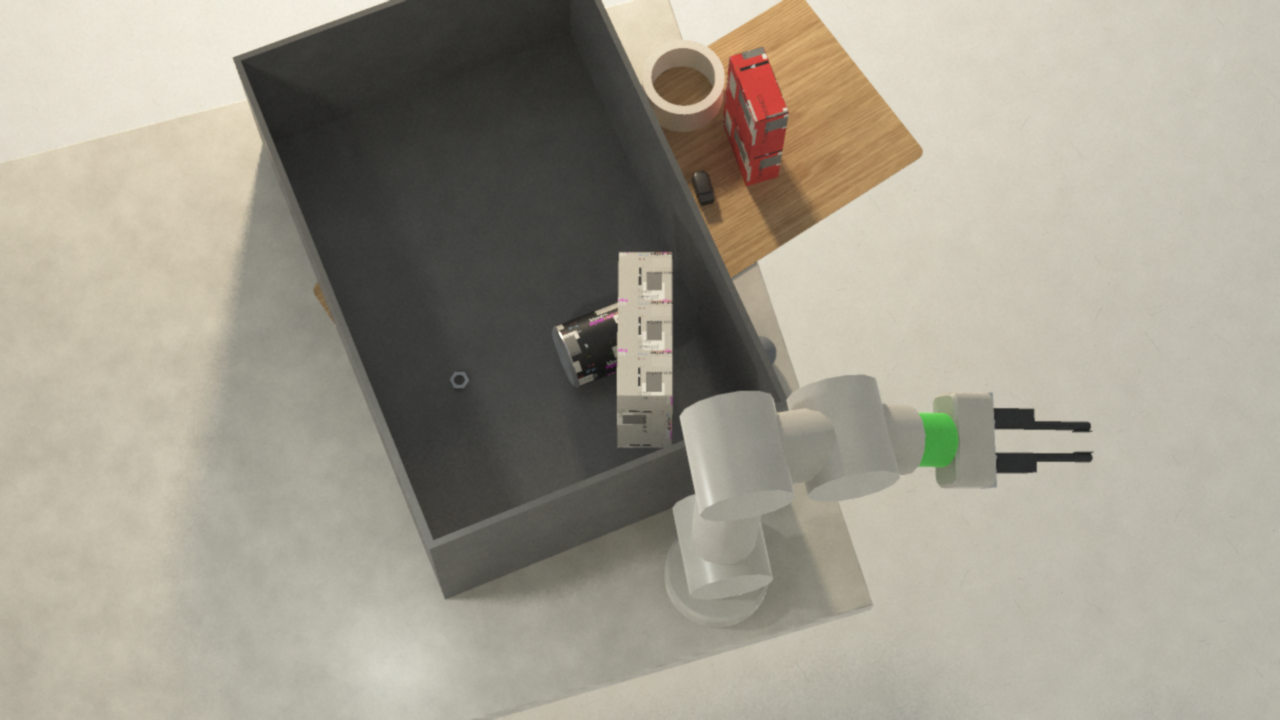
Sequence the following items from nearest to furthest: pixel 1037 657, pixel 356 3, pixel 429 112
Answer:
pixel 429 112 → pixel 1037 657 → pixel 356 3

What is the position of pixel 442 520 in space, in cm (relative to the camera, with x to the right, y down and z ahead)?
(-22.1, 17.9, 246.4)

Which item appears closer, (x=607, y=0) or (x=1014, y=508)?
(x=1014, y=508)

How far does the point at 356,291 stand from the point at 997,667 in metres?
1.102

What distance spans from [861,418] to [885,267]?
1.263 m

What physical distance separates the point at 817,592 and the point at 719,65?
0.634 m

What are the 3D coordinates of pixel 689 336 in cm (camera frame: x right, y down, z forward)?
(5.7, -2.7, 254.0)

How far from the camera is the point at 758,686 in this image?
306.4cm

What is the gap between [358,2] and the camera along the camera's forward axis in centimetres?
341.3

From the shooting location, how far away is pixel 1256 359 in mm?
3233

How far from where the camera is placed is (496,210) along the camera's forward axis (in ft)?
8.497

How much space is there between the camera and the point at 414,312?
2546mm

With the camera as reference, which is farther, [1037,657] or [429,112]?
[1037,657]

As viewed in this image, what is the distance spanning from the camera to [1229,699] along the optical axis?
306.5cm

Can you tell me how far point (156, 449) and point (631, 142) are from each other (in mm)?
645

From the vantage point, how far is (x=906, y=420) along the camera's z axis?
2.072m

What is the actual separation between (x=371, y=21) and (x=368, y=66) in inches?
3.90

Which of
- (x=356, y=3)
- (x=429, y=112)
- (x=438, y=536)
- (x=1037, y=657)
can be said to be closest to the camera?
(x=438, y=536)

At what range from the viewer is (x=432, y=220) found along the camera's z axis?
8.480 feet

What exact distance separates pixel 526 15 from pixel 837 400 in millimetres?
765

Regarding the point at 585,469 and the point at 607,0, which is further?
the point at 607,0

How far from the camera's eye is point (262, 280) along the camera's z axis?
2560mm

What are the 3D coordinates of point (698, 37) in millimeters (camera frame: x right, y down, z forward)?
(90, -497, 3399)
